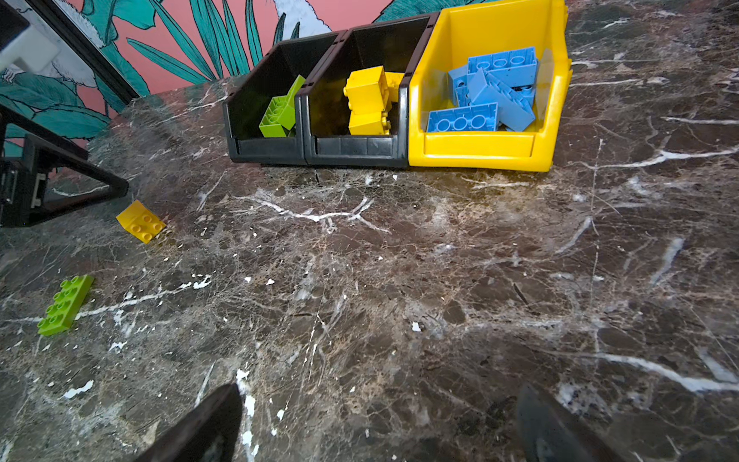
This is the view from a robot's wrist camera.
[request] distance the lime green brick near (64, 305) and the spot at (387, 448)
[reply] Approx. 391 mm.
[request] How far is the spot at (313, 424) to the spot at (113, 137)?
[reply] Approx. 748 mm.
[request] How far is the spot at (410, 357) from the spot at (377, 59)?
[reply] Approx. 350 mm.
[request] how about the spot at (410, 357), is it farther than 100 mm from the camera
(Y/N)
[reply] Y.
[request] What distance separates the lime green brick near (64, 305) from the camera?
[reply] Approx. 333 mm.
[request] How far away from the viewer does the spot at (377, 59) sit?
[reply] Approx. 386 mm.
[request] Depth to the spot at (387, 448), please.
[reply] Approx. 178 mm.
